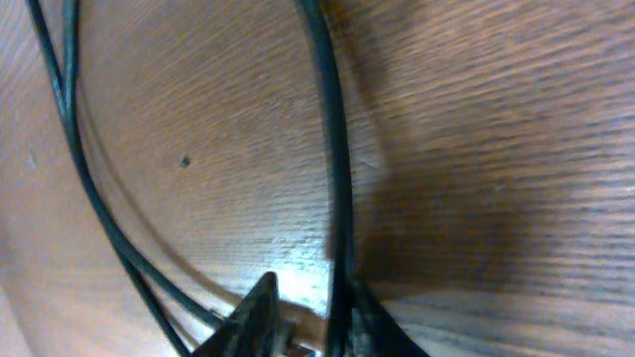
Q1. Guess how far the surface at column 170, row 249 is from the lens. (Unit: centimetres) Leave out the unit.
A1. 16.0

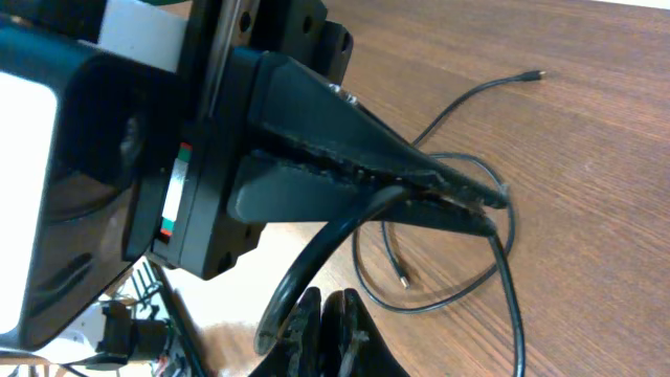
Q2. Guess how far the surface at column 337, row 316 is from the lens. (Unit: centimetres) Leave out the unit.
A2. 8.2

